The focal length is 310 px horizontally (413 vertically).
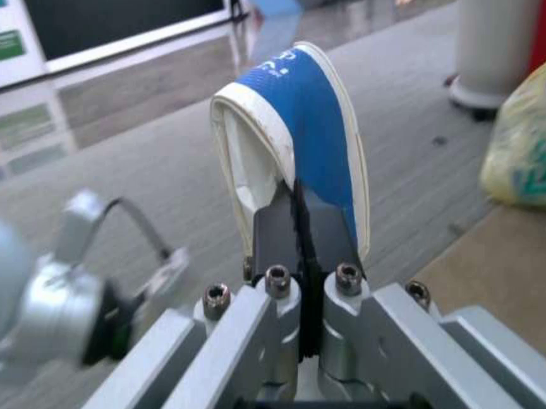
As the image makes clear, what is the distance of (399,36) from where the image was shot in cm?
299.9

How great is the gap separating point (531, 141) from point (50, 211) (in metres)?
1.99

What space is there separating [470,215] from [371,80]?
1.36m

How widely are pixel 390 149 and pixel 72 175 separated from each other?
180.7cm

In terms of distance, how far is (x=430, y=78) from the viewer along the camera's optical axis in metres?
1.94

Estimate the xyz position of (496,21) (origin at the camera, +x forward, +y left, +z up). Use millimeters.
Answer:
(1211, -886, 546)

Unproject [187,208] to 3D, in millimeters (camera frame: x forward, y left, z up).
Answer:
(1320, 375, -12)

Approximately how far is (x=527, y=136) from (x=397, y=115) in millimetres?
764

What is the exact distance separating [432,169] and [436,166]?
1.02 inches

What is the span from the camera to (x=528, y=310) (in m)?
0.70

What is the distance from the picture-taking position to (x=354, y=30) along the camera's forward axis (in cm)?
354.9

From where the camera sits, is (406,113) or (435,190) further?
(406,113)

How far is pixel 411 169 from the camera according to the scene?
48.34 inches

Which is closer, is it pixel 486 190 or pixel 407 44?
pixel 486 190

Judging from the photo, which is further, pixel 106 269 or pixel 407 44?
pixel 407 44

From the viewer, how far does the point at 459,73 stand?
1410 mm

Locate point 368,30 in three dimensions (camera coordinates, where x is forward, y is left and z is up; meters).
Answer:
(3.409, -1.064, 1.469)

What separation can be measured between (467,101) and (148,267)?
1484mm

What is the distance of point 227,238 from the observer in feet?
3.67

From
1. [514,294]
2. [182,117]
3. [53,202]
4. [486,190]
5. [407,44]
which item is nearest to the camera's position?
[514,294]

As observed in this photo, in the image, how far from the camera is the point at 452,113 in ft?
4.99

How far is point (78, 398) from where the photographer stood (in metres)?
0.76

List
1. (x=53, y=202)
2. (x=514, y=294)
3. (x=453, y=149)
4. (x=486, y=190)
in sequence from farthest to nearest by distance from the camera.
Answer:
(x=53, y=202)
(x=453, y=149)
(x=486, y=190)
(x=514, y=294)
